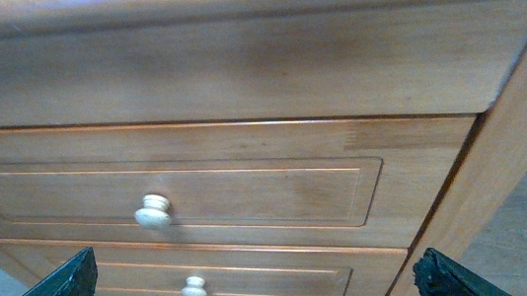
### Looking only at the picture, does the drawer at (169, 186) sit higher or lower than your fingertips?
higher

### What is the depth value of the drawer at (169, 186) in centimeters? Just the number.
26.0

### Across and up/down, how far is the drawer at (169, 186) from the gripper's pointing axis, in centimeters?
4.1 left, 7.0 down

